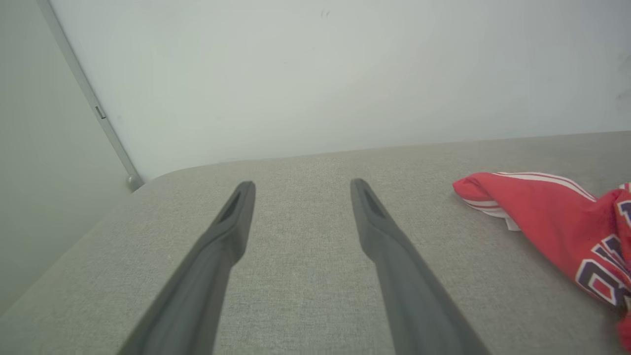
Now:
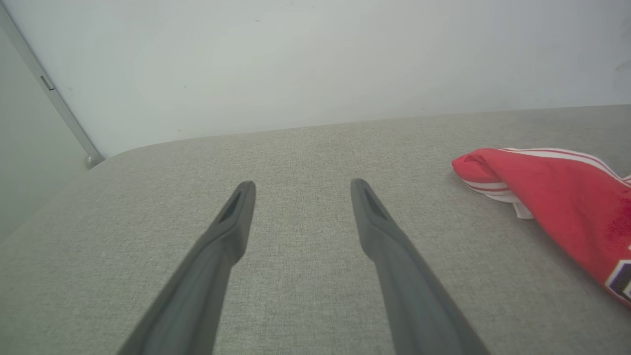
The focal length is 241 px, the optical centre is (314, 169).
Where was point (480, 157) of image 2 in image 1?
[475, 179]
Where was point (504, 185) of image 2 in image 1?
[495, 203]
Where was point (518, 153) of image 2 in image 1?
[506, 176]
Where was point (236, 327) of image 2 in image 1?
[282, 309]
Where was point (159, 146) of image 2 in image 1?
[200, 168]
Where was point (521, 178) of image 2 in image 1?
[507, 197]
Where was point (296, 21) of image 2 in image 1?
[318, 62]
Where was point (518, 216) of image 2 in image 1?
[509, 228]
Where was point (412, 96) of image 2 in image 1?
[422, 125]
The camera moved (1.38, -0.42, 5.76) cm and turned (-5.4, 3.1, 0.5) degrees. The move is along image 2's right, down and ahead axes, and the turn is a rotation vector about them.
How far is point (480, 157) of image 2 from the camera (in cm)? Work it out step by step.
Match in image 1: (475, 179)
Lens distortion: small
Without the rotation = (475, 179) rotated by (5.4, -3.1, -0.5) degrees = (457, 155)
Parallax in x = 457 - 480 = -23 px
Pixels from centre = 457 - 314 = 143 px
Depth = (focal length * move right - pixels from centre * move ahead) / parallax = (241 * 1.38 - 143 * 5.76) / (-23) = (332.58 - 823.68) / (-23) = -491.1 / (-23) = 21.4 cm
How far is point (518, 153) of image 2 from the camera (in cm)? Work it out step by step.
Match in image 1: (506, 176)
Lens distortion: small
Without the rotation = (506, 176) rotated by (5.4, -3.1, -0.5) degrees = (486, 152)
Parallax in x = 486 - 518 = -32 px
Pixels from centre = 486 - 314 = 172 px
Depth = (focal length * move right - pixels from centre * move ahead) / parallax = (241 * 1.38 - 172 * 5.76) / (-32) = (332.58 - 990.72) / (-32) = -658.14 / (-32) = 20.6 cm
